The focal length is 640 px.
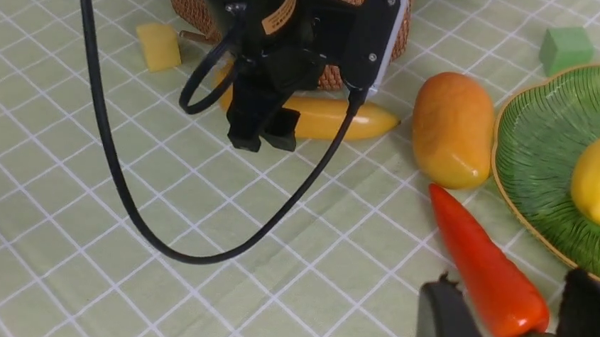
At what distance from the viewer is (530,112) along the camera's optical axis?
0.587 m

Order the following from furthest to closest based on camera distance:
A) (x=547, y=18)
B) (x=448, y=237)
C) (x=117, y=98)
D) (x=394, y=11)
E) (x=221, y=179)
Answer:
(x=547, y=18) > (x=117, y=98) > (x=221, y=179) > (x=448, y=237) > (x=394, y=11)

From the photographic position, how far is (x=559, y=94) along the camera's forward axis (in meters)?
0.598

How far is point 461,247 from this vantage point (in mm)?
493

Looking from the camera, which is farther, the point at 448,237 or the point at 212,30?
the point at 212,30

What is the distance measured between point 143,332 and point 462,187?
0.277 metres

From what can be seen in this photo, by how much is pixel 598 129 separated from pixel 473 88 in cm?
13.1

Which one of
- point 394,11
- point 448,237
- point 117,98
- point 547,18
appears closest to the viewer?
point 394,11

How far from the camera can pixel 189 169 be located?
577mm

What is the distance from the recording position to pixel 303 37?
0.435 meters

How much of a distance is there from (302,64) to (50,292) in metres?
0.263

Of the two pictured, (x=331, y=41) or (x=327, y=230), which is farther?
(x=327, y=230)

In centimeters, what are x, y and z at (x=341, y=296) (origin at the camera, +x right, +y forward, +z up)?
(3.1, 48.9, -9.7)

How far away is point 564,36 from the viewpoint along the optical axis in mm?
647

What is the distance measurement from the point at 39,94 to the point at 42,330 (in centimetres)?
27.7

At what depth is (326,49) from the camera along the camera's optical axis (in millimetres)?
446

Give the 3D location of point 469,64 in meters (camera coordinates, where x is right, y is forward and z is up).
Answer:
(0.172, 0.671, 0.106)

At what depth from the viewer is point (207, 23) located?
68.9 centimetres

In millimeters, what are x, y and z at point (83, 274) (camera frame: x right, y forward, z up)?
(-172, 503, -84)

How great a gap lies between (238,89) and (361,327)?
19.5 centimetres

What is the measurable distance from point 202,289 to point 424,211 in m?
0.194

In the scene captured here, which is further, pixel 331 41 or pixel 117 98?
pixel 117 98

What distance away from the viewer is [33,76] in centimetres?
66.7
